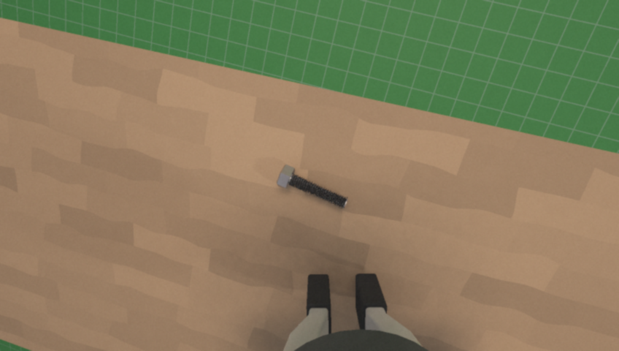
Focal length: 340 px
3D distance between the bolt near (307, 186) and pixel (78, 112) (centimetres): 11.8
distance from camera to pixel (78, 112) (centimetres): 16.6
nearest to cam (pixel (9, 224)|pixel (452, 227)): pixel (452, 227)
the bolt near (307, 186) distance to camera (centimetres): 14.5
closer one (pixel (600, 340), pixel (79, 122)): pixel (600, 340)
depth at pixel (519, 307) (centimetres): 14.9
